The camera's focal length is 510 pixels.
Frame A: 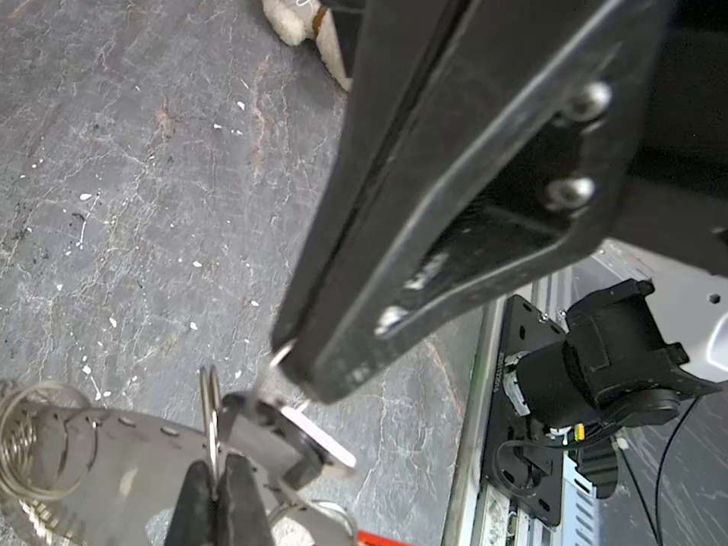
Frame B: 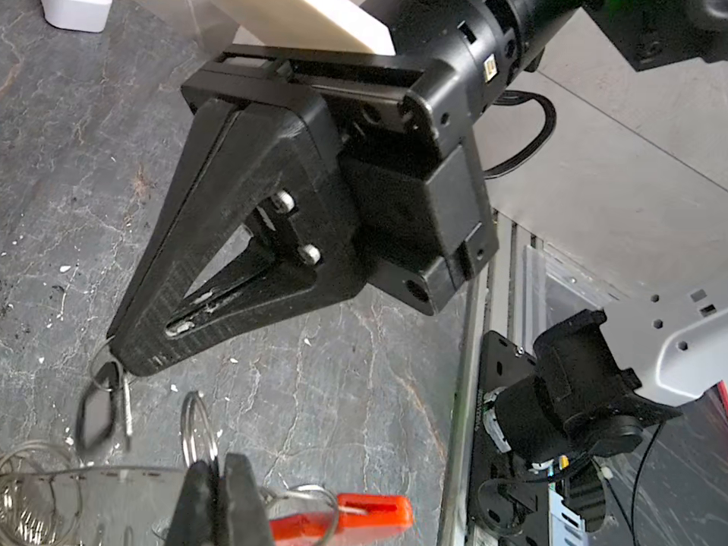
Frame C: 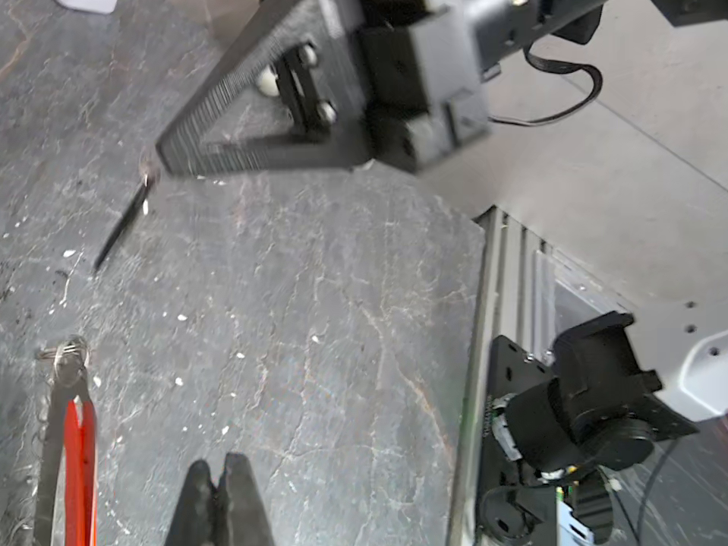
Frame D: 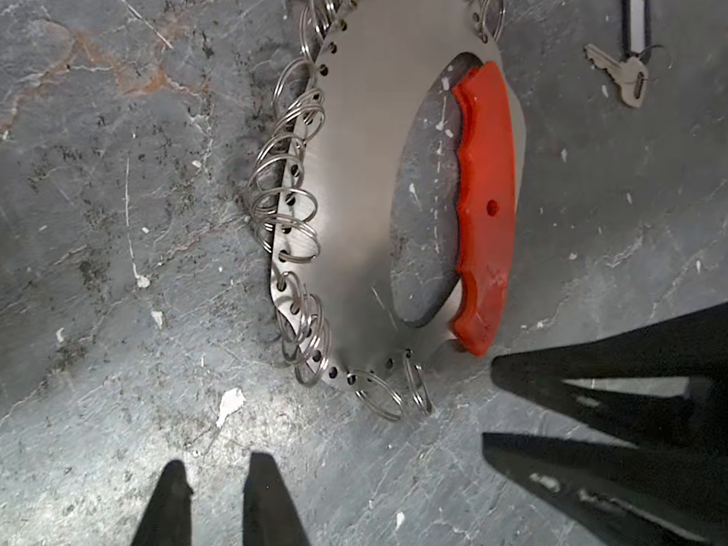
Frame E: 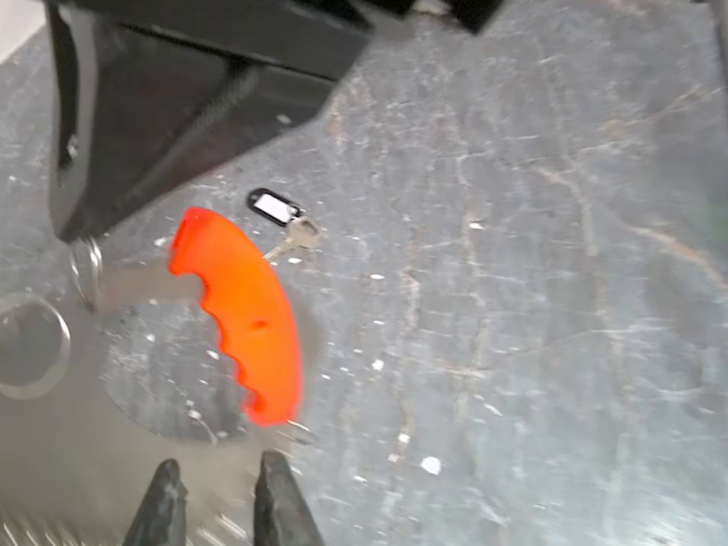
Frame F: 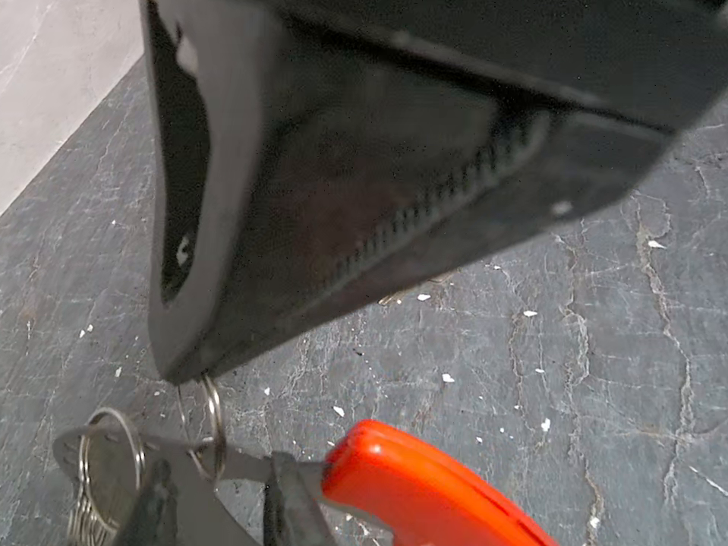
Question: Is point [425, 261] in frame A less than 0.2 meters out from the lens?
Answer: yes

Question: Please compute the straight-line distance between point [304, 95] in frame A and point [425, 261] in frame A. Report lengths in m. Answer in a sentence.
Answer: It comes to 0.516 meters.

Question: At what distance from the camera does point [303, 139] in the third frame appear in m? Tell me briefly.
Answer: Roughly 0.197 meters.

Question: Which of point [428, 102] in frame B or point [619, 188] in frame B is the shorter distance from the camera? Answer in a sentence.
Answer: Point [428, 102] in frame B is closer to the camera.

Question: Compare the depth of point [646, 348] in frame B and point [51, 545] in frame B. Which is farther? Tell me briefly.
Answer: Looks like point [646, 348] in frame B.

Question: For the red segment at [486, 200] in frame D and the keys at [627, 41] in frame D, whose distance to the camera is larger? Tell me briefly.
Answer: Looks like the keys.

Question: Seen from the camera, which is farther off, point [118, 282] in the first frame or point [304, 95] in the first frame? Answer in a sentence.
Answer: Point [304, 95] in the first frame is further.

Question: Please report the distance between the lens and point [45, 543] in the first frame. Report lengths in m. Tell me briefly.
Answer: Roughly 0.270 meters from the viewpoint.

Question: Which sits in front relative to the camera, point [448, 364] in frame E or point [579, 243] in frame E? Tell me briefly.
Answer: Point [448, 364] in frame E, I think.

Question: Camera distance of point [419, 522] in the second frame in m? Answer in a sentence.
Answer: The camera is 0.462 meters from point [419, 522] in the second frame.

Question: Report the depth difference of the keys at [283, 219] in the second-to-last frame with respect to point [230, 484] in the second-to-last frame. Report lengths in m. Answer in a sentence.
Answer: It's 0.102 meters farther away.

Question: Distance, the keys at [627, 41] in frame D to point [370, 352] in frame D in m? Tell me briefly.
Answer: Approximately 0.234 meters.

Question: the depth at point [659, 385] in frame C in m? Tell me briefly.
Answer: Roughly 0.432 meters.

